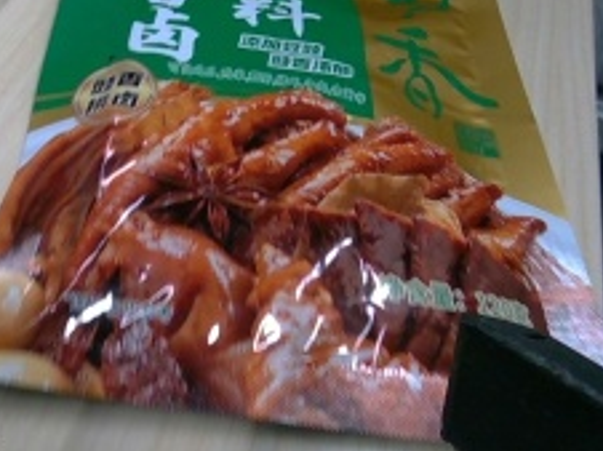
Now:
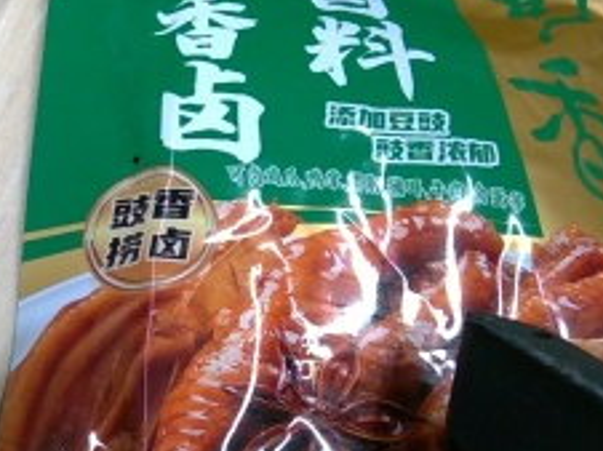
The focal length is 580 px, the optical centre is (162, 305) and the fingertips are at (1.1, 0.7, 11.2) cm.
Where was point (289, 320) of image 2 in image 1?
[197, 143]
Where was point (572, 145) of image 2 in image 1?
[407, 78]
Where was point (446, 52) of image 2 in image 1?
[331, 15]
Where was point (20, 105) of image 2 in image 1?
[41, 28]
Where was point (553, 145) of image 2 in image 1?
[393, 76]
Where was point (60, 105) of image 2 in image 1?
[67, 25]
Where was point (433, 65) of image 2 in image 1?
[319, 21]
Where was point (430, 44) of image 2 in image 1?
[320, 10]
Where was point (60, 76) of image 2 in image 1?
[69, 9]
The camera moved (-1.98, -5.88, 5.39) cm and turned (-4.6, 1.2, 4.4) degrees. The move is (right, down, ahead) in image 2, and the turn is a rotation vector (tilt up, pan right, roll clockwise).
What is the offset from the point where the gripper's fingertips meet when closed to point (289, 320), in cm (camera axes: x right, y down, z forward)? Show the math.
Same point in image 1: (197, 143)
Lens distortion: small
Without the rotation = (197, 143) rotated by (4.6, -1.2, -4.4) degrees = (171, 90)
Disparity in y = 90 - 320 = -230 px
Pixels from centre = 90 - 305 = -215 px
Depth = (focal length * move down - pixels from centre * move ahead) / disparity = (580 * (-5.88) - (-215) * 5.39) / (-230) = (-3410.4 - (-1158.85)) / (-230) = -2251.55 / (-230) = 9.8 cm
Right of the camera = (x - centre x) * depth / focal length = (289 - 162) * 9.8 / 580 = 2.1 cm
Down from the camera = (y - centre y) * depth / focal length = (320 - 305) * 9.8 / 580 = 0.3 cm
Offset = (right, down, depth) - fingertips = (2.1, 0.3, 9.8) - (1.1, 0.7, 11.2) = (1.0, -0.4, -1.4) cm
Between the fingers? yes
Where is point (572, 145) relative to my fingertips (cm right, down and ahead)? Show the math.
Same point in image 1: (407, 78)
Lens distortion: small
Without the rotation = (407, 78) rotated by (4.6, -1.2, -4.4) degrees = (381, 6)
Disparity in x = 381 - 572 = -191 px
Pixels from centre = 381 - 162 = 219 px
Depth = (focal length * move right - pixels from centre * move ahead) / disparity = (580 * (-1.98) - 219 * 5.39) / (-191) = (-1148.4 - 1180.41) / (-191) = -2328.81 / (-191) = 12.2 cm
Right of the camera = (x - centre x) * depth / focal length = (572 - 162) * 12.2 / 580 = 8.6 cm
Down from the camera = (y - centre y) * depth / focal length = (145 - 305) * 12.2 / 580 = -3.4 cm
Offset = (right, down, depth) - fingertips = (8.6, -3.4, 12.2) - (1.1, 0.7, 11.2) = (7.5, -4.1, 1.0) cm
Between the fingers? no
